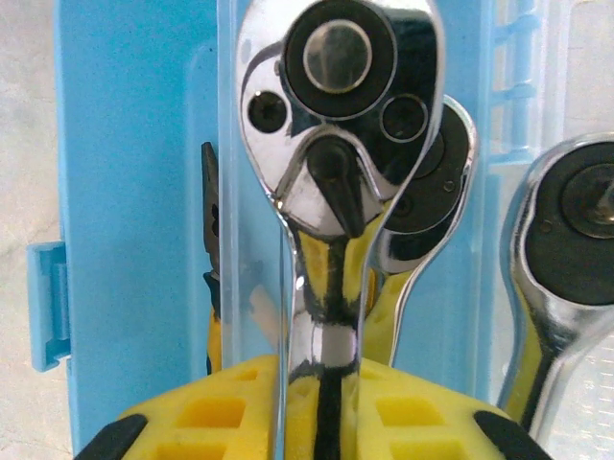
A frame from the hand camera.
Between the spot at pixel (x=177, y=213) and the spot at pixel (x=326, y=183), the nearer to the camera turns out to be the spot at pixel (x=326, y=183).
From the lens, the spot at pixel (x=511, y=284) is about 77 mm away.
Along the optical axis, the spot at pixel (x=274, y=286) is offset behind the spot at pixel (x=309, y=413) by 122 mm.
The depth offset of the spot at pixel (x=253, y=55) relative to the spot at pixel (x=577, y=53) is -77 mm.
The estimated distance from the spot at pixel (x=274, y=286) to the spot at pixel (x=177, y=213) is 64 mm.
